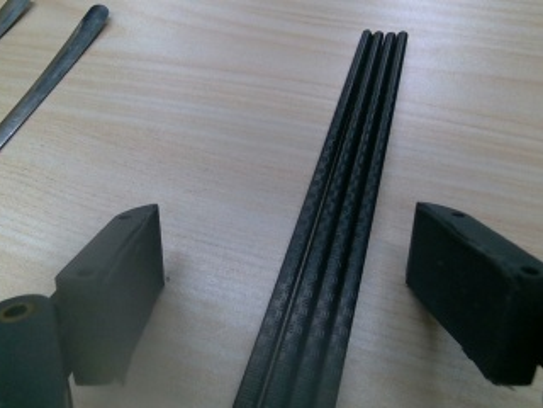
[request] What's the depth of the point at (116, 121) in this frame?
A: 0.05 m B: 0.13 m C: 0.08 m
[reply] B
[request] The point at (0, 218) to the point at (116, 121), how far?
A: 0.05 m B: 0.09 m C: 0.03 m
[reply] A
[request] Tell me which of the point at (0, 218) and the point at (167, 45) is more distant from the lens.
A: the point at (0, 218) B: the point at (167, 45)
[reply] B
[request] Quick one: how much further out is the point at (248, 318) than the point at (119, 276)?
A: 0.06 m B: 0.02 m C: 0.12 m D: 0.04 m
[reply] D
